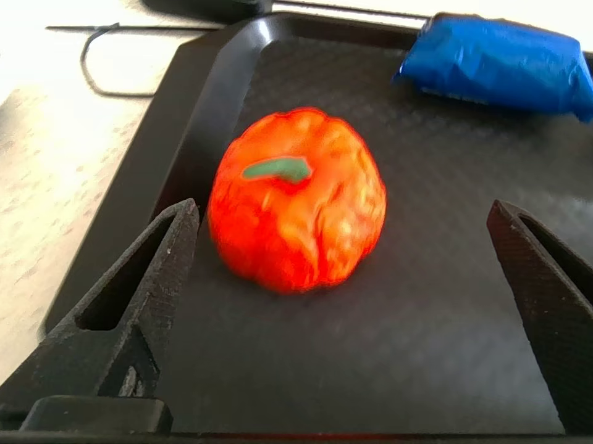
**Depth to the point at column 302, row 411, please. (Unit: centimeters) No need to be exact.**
17 centimeters.

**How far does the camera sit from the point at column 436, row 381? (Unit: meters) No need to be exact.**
0.18 meters.

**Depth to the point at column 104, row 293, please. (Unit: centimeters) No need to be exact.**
9 centimeters.

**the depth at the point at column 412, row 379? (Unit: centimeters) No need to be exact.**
18 centimeters.

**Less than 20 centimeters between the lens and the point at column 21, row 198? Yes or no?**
No.

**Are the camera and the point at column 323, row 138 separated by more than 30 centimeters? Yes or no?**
No.

